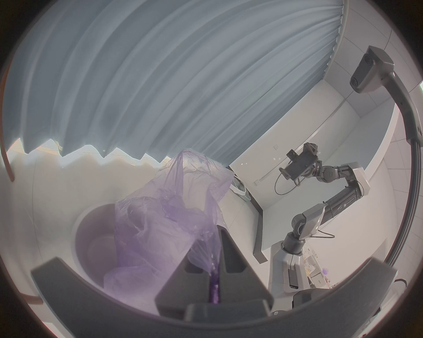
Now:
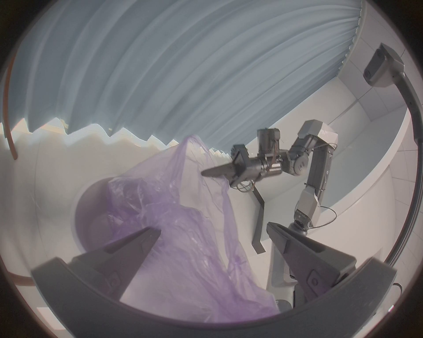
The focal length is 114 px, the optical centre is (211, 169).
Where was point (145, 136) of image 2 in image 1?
[138, 155]
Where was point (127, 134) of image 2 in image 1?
[120, 154]
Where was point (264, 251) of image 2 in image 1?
[266, 260]
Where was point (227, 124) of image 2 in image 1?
[218, 137]
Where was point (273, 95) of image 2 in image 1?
[261, 105]
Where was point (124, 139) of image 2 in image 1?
[117, 159]
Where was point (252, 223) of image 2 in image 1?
[252, 233]
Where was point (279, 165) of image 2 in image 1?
moved
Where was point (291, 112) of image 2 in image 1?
[281, 119]
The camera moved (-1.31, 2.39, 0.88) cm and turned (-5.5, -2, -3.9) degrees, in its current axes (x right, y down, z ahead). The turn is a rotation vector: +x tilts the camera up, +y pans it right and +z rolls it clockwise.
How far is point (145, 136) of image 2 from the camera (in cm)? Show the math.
Match in image 1: (138, 155)
Lens distortion: too large to triangulate
Depth ≈ 60.8 cm
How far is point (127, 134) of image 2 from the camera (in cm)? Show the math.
Match in image 1: (120, 154)
Lens distortion: too large to triangulate
Depth ≈ 56.9 cm
